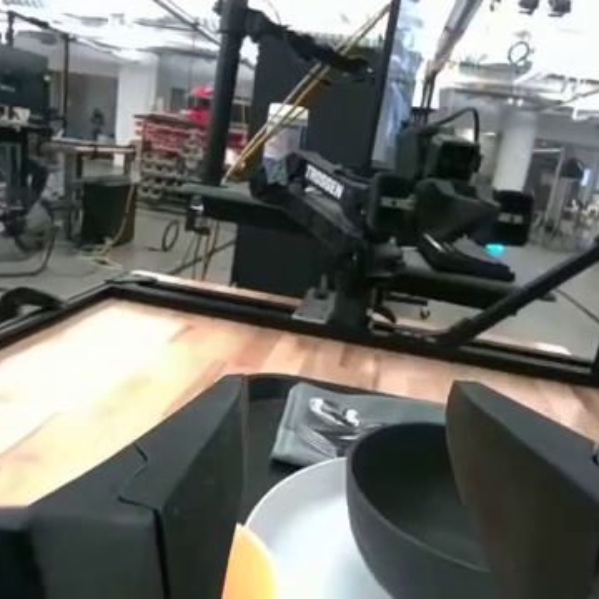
Query: Which way, and how far, should the hand shift sideways to be centered on the grey napkin @ (x=381, y=408)?
a) 66mm left b) 66mm right
Result: b) 66mm right
Query: Along the approach direction, how far is the grey napkin @ (x=381, y=408) past the fingertips?
a) 758mm b) 345mm c) 157mm
Result: b) 345mm
